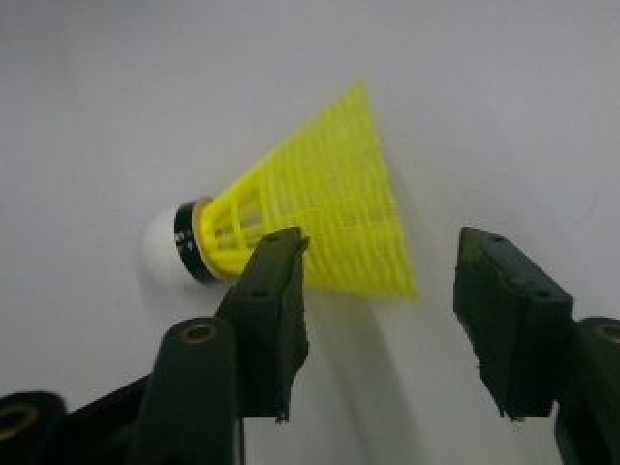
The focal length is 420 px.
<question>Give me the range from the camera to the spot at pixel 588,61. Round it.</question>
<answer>About 17 centimeters.</answer>
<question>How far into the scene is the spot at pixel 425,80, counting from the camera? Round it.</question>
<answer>About 17 centimeters.</answer>
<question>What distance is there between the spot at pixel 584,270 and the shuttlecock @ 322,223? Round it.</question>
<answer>About 10 centimeters.</answer>
